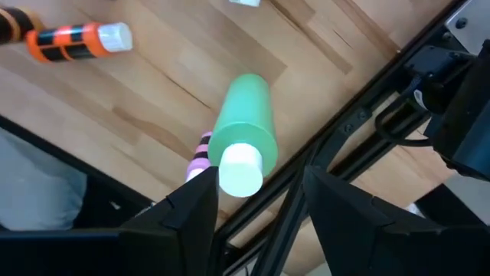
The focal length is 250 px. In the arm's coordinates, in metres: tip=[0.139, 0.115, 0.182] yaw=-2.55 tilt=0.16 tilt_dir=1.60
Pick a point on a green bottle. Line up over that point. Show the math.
Green bottle: pixel (244, 122)
Going straight down, the gripper lands at: (268, 70)
Error right in the image ≈ -0.015 m
Error up in the image ≈ -0.002 m
Image right, in the arm's axes = (cos(yaw), sin(yaw)) = (cos(-2.55), sin(-2.55)) = (-0.830, -0.558)
Image up, in the arm's axes = (-sin(yaw), cos(yaw)) = (0.558, -0.830)
Move = error right · image right + error up · image up = -0.015 · (-0.830, -0.558) + (-0.002) · (0.558, -0.830) = (0.011, 0.010) m
New position = tip + move = (0.139, 0.115) + (0.011, 0.010) = (0.150, 0.125) m
Distance to move = √(0.011² + 0.010²) = 0.015 m
Already lined up (within 0.02 m)? 0.015 < 0.02, so yes
